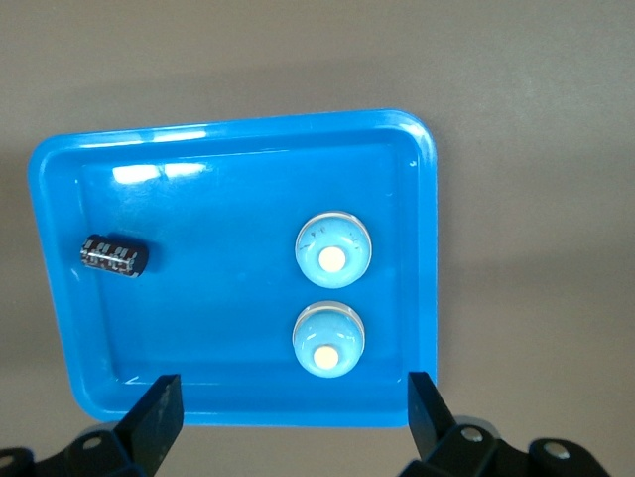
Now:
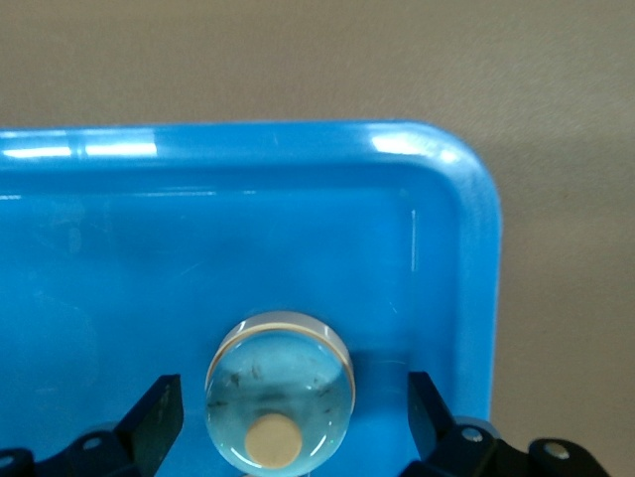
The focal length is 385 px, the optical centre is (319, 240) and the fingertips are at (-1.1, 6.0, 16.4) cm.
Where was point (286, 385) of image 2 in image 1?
[337, 234]
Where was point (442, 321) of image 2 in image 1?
[411, 208]
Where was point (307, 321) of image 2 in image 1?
[344, 213]
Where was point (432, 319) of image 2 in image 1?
[407, 209]
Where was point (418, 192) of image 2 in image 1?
[396, 145]
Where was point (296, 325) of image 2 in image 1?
[339, 214]
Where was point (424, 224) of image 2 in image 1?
[401, 162]
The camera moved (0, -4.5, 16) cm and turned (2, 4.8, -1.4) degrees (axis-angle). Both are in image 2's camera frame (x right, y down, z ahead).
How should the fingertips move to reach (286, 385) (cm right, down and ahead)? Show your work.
In image 1: (337, 234)
Lens distortion: small
Corrected for the turn = (337, 234) rotated by (-2, -4.8, 1.4) degrees = (305, 247)
Disparity in y = 247 - 385 = -138 px
Pixels from centre = 247 - 240 = 7 px
Depth = (focal length * move down - pixels from centre * move ahead) / disparity = (385 * (-4.5) - 7 * 16) / (-138) = (-1732.5 - 112) / (-138) = -1844.5 / (-138) = 13.4 cm
Right of the camera = (x - centre x) * depth / focal length = (286 - 319) * 13.4 / 385 = -1.1 cm
Down from the camera = (y - centre y) * depth / focal length = (385 - 240) * 13.4 / 385 = 5.0 cm
Offset = (right, down, depth) - fingertips = (-1.1, 5.0, 13.4) - (-1.1, 6.0, 16.4) = (0.0, -1.0, -3.0) cm
Between the fingers? maybe
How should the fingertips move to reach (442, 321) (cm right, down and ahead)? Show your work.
In image 1: (411, 208)
Lens distortion: small
Corrected for the turn = (411, 208) rotated by (-2, -4.8, 1.4) degrees = (378, 224)
Disparity in y = 224 - 321 = -97 px
Pixels from centre = 224 - 240 = -16 px
Depth = (focal length * move down - pixels from centre * move ahead) / disparity = (385 * (-4.5) - (-16) * 16) / (-97) = (-1732.5 - (-256)) / (-97) = -1476.5 / (-97) = 15.2 cm
Right of the camera = (x - centre x) * depth / focal length = (442 - 319) * 15.2 / 385 = 4.9 cm
Down from the camera = (y - centre y) * depth / focal length = (321 - 240) * 15.2 / 385 = 3.2 cm
Offset = (right, down, depth) - fingertips = (4.9, 3.2, 15.2) - (-1.1, 6.0, 16.4) = (6.0, -2.8, -1.2) cm
Between the fingers? no
